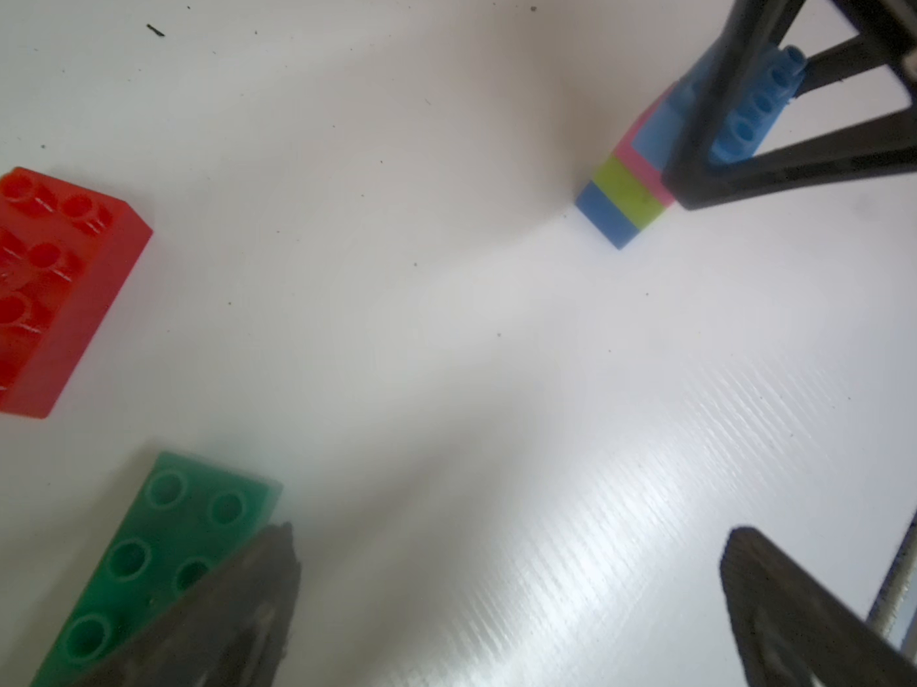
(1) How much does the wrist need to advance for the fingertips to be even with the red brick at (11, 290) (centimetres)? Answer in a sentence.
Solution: To be level with the red brick at (11, 290), the gripper must still advance 4.9 cm.
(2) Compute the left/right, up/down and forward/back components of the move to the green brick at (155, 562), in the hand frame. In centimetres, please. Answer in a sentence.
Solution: To land the fingertips on the green brick at (155, 562), translate the gripper 9.1 cm left, 1.9 cm down and 1.0 cm forward.
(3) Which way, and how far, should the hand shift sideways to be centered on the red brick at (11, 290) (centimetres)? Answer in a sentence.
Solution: Laterally, the red brick at (11, 290) lies away from the gripper tips by 14.0 cm left.
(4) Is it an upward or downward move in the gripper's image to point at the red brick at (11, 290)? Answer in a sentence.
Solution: Seen from the hand camera, aiming at the red brick at (11, 290) calls for a shift up.
